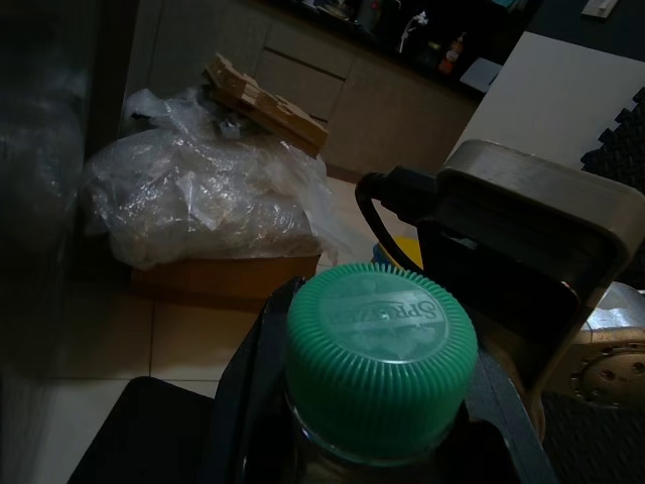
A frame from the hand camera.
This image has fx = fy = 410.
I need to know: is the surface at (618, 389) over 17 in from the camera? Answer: No
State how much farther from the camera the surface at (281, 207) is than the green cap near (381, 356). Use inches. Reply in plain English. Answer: The depth of the surface at (281, 207) exceeds that of the green cap near (381, 356) by 38 in.
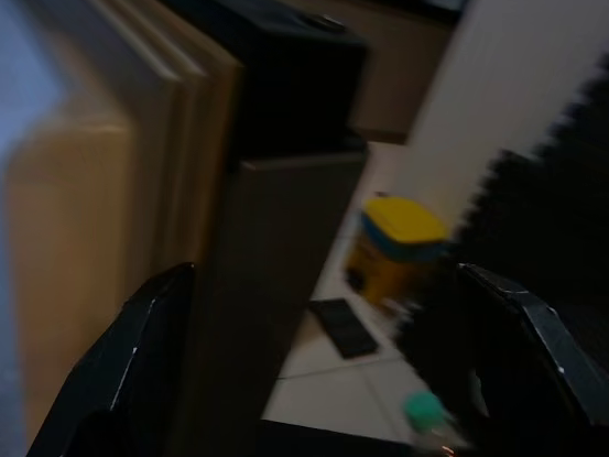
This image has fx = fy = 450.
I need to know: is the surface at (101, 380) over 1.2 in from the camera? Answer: Yes
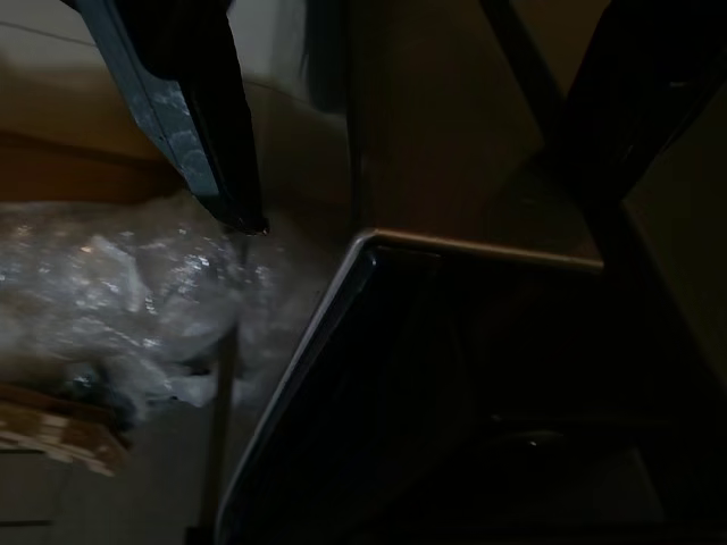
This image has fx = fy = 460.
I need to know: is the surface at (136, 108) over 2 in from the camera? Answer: Yes
